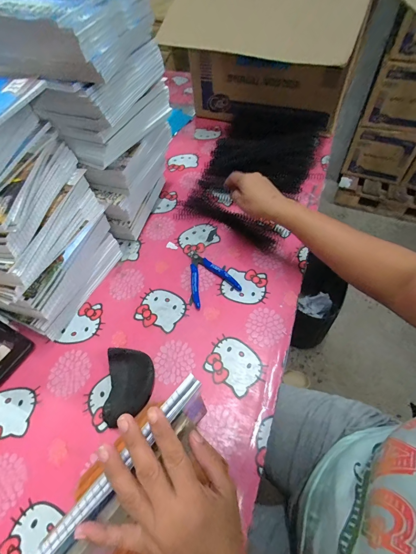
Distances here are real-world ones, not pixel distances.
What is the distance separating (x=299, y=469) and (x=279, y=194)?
1.463ft

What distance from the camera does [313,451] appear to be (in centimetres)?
44.6

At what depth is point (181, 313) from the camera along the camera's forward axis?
473 millimetres

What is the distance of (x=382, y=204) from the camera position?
1745 millimetres

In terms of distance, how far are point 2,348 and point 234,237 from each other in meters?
0.429

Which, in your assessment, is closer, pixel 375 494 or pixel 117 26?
pixel 375 494

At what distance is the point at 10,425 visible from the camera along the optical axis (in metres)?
0.384

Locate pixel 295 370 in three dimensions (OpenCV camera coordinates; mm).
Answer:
(388, 414, 1235)

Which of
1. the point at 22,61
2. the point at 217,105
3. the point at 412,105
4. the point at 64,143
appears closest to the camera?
the point at 22,61

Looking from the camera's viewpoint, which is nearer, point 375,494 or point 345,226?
point 375,494

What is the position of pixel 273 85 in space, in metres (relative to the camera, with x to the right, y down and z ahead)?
(0.171, -0.505, 0.732)

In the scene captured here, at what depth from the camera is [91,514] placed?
0.209m

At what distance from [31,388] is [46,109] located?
1.305 feet

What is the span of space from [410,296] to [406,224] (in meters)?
1.808

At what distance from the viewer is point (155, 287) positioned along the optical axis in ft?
1.665

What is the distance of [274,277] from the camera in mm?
507

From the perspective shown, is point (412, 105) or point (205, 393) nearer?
point (205, 393)

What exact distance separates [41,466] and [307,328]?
0.954m

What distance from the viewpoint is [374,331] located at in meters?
1.258

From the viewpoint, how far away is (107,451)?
216 millimetres

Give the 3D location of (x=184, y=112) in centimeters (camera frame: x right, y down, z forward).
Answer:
(-7.1, -50.3, 85.3)

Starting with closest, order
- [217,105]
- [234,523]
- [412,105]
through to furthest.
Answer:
[234,523] < [217,105] < [412,105]

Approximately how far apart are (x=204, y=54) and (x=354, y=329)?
122.3 cm
